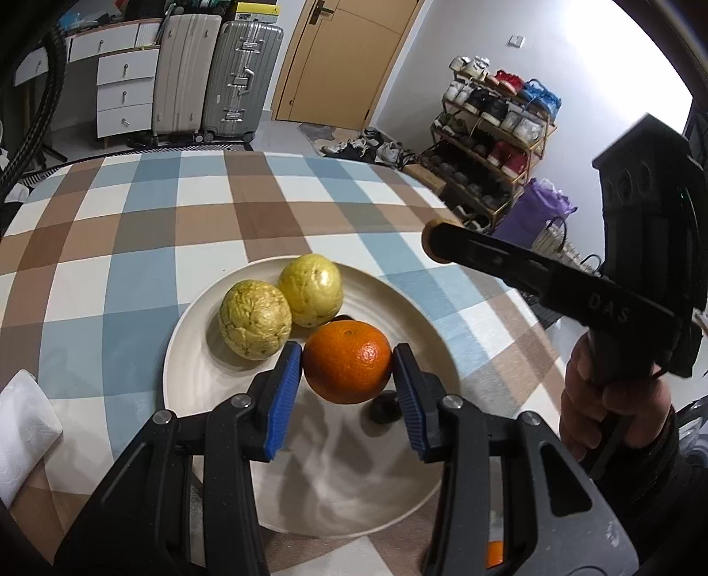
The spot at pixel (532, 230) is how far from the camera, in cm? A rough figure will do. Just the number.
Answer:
125
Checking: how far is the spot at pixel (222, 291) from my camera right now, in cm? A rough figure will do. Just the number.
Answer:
20
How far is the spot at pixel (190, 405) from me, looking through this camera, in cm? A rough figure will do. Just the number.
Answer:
15
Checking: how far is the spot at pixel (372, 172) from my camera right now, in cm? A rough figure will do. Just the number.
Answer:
54
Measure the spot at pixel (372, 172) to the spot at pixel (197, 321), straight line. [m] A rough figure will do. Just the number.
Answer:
0.48
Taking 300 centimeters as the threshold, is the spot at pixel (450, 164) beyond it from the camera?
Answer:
no
